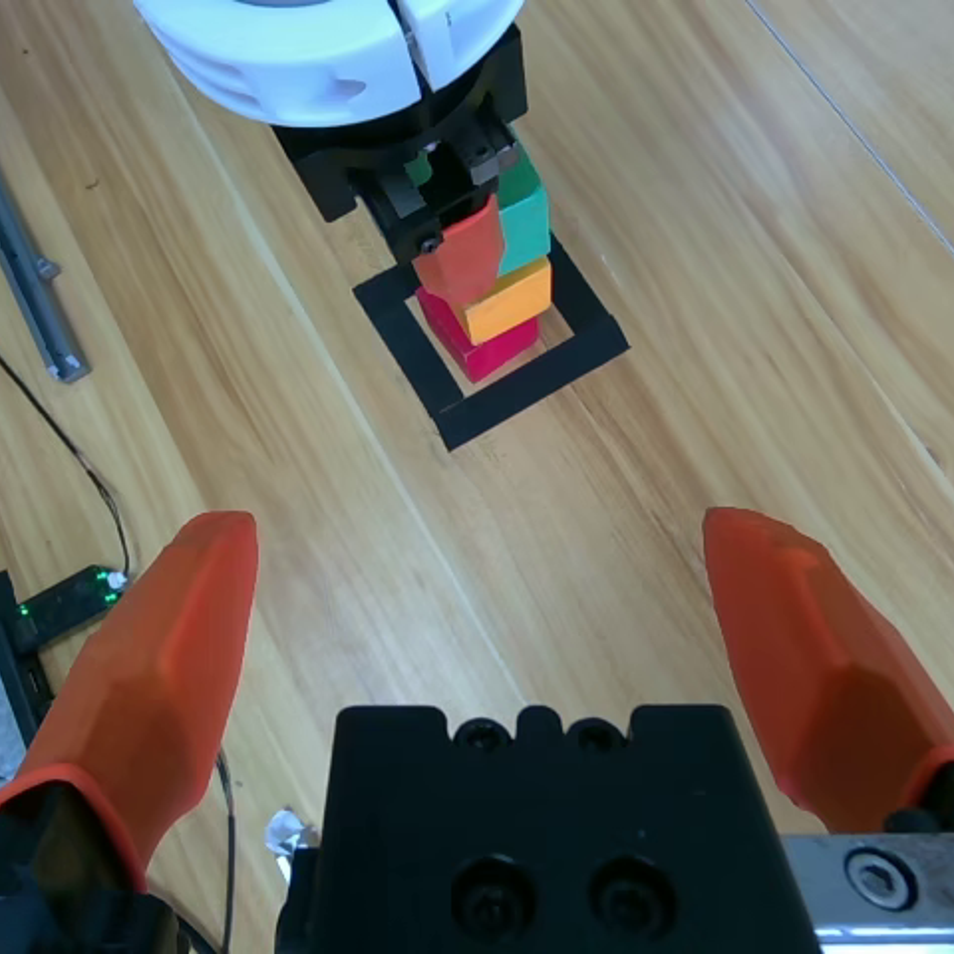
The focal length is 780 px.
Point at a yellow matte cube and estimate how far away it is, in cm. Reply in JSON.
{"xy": [519, 297], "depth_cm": 31.6}
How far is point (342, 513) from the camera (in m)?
0.382
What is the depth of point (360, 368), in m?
0.395
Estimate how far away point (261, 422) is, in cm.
39.6
